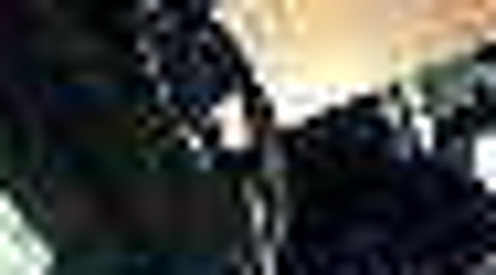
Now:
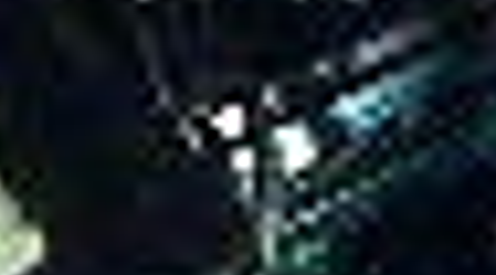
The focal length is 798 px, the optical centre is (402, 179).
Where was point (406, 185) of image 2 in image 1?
out of view
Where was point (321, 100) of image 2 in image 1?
out of view
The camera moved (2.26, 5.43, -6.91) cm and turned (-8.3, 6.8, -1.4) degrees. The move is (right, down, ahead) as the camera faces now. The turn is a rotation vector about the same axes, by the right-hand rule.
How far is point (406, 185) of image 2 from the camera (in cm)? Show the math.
Match in image 1: out of view, so can't triangulate
Estimated depth ≈ 50.0 cm
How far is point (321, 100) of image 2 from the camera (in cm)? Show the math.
Match in image 1: out of view, so can't triangulate
Estimated depth ≈ 42.7 cm
